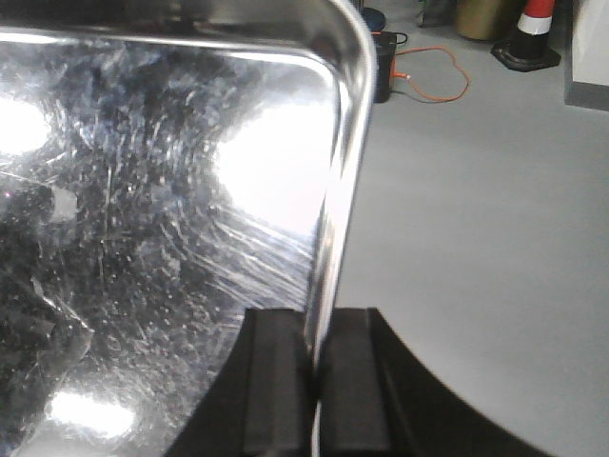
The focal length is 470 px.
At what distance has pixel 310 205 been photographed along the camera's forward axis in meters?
0.173

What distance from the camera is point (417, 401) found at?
0.083 metres

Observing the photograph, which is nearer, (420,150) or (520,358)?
(520,358)

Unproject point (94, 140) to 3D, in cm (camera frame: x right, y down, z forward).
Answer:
(-8.5, -3.0, 19.5)

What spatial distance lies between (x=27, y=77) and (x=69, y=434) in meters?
0.157

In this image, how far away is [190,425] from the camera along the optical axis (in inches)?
3.18

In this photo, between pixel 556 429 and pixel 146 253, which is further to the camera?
pixel 556 429

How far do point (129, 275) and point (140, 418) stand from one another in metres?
0.054

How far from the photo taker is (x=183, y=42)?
210mm

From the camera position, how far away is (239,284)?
0.551 feet

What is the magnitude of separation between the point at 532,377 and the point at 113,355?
122.9 centimetres

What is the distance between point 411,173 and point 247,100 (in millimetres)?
1646

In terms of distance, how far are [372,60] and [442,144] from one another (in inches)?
69.89

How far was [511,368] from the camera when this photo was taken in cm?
117.0

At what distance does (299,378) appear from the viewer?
9.9 cm

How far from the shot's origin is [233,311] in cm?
17.2

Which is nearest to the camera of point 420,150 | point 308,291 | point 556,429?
point 308,291

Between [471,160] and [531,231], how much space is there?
35.9 cm

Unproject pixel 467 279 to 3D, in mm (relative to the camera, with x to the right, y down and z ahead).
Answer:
(467, 189, 1340)

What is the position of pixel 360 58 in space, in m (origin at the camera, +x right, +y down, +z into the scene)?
(0.021, -0.057, 0.175)

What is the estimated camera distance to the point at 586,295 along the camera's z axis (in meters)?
1.360

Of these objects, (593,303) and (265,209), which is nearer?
(265,209)

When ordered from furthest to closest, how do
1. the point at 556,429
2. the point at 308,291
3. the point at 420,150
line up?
1. the point at 420,150
2. the point at 556,429
3. the point at 308,291
